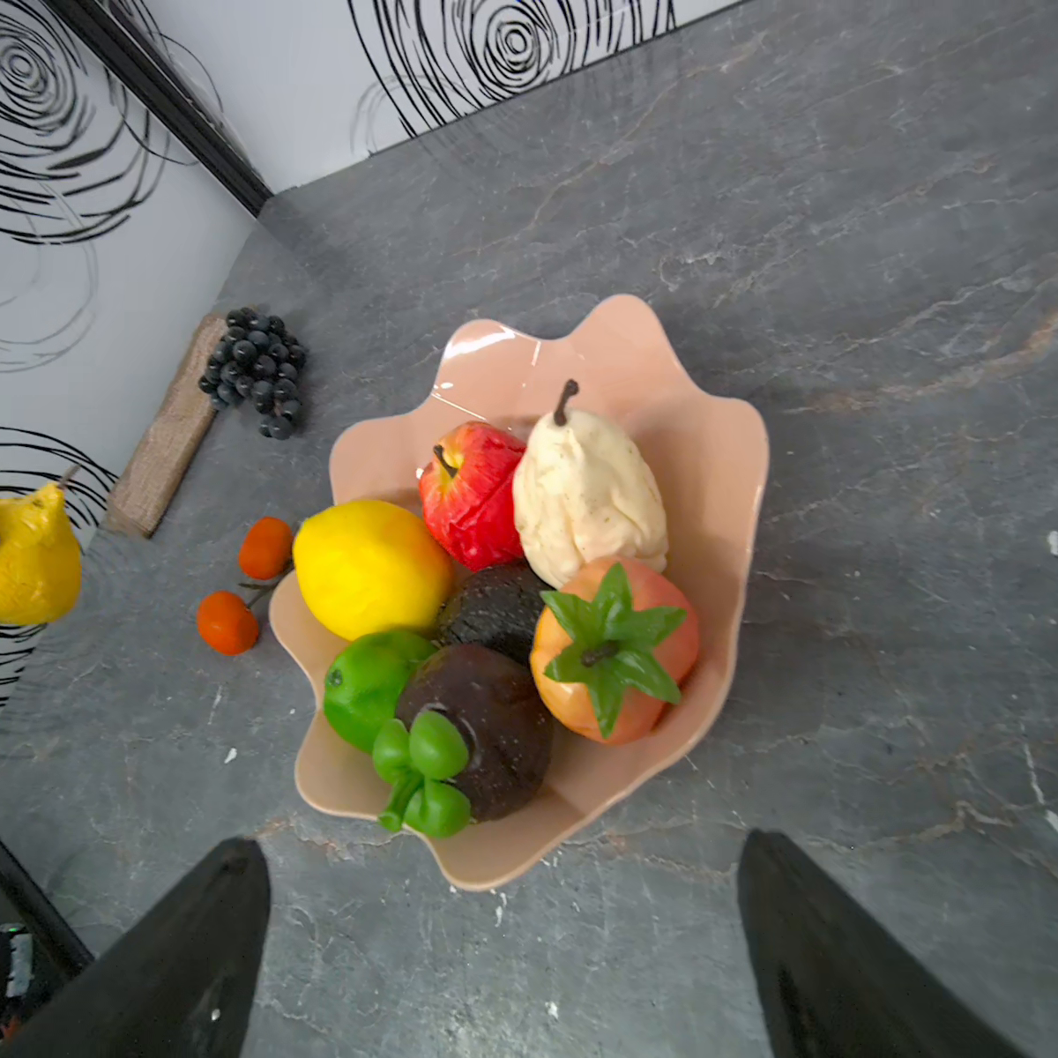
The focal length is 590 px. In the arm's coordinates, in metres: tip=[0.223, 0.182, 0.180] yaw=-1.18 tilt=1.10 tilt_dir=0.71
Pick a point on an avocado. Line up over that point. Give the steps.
Avocado: at (493, 611)
Where the gripper would land: (733, 885)
Error right in the picture ~ -0.066 m
Error up in the picture ~ 0.094 m
Picture right, in the arm's axes = (cos(yaw), sin(yaw)) = (cos(-1.18), sin(-1.18)) = (0.381, -0.925)
Picture up, in the arm's axes = (-sin(yaw), cos(yaw)) = (0.925, 0.381)
Move = error right * picture right + error up * picture up = -0.066 * (0.381, -0.925) + 0.094 * (0.925, 0.381) = (0.062, 0.097) m
Goal = tip + move = (0.223, 0.182) + (0.062, 0.097) = (0.285, 0.279) m
Length of the move = sqrt(0.062**2 + 0.097**2) = 0.115 m
Already lined up (within 0.02 m)? 0.115 >= 0.02, so no
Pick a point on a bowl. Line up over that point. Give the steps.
Bowl: at (504, 372)
Where the gripper would land: (733, 885)
Error right in the picture ~ -0.066 m
Error up in the picture ~ 0.234 m
Picture right, in the arm's axes = (cos(yaw), sin(yaw)) = (cos(-1.18), sin(-1.18)) = (0.381, -0.925)
Picture up, in the arm's axes = (-sin(yaw), cos(yaw)) = (0.925, 0.381)
Move = error right * picture right + error up * picture up = -0.066 * (0.381, -0.925) + 0.234 * (0.925, 0.381) = (0.191, 0.150) m
Goal = tip + move = (0.223, 0.182) + (0.191, 0.150) = (0.414, 0.332) m
Length of the move = sqrt(0.191**2 + 0.150**2) = 0.243 m
Already lined up (within 0.02 m)? 0.243 >= 0.02, so no
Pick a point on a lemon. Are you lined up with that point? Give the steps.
Lemon: at (375, 575)
Where the gripper would land: (733, 885)
Error right in the picture ~ -0.121 m
Error up in the picture ~ 0.119 m
Picture right, in the arm's axes = (cos(yaw), sin(yaw)) = (cos(-1.18), sin(-1.18)) = (0.381, -0.925)
Picture up, in the arm's axes = (-sin(yaw), cos(yaw)) = (0.925, 0.381)
Move = error right * picture right + error up * picture up = -0.121 * (0.381, -0.925) + 0.119 * (0.925, 0.381) = (0.064, 0.157) m
Goal = tip + move = (0.223, 0.182) + (0.064, 0.157) = (0.287, 0.339) m
Length of the move = sqrt(0.064**2 + 0.157**2) = 0.170 m
Lined up (within 0.02 m)? 0.170 >= 0.02, so no
